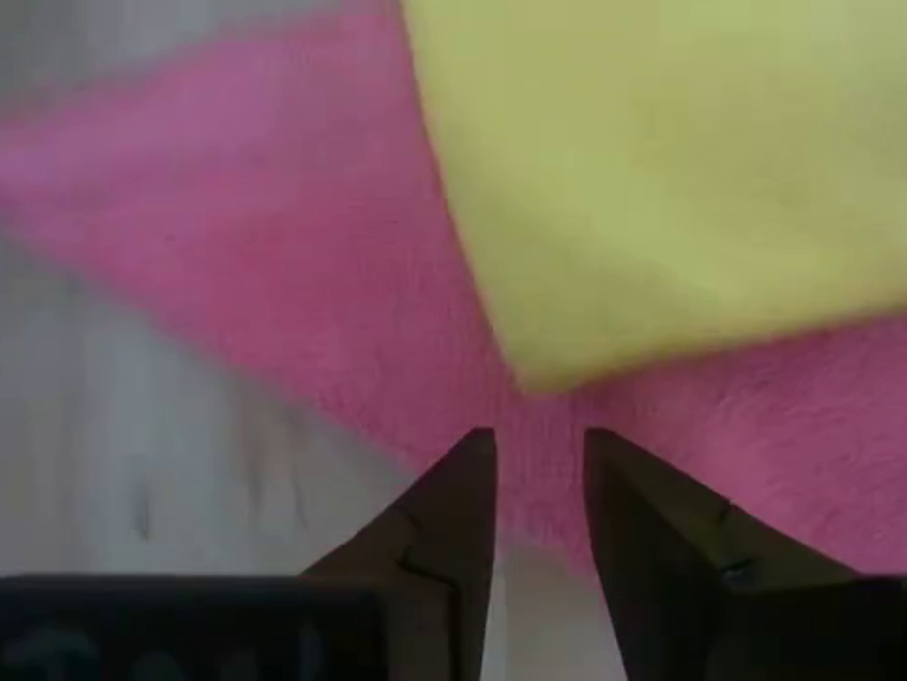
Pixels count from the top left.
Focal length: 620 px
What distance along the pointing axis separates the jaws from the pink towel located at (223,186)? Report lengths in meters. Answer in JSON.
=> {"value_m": 0.052}
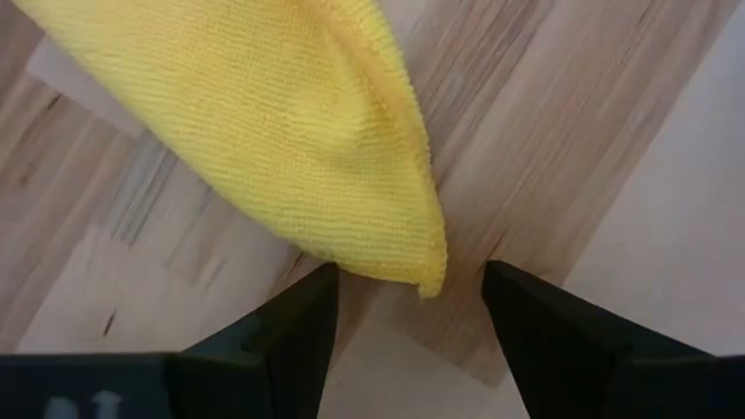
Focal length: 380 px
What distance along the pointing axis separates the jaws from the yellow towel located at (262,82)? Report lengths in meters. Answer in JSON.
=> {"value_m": 0.011}
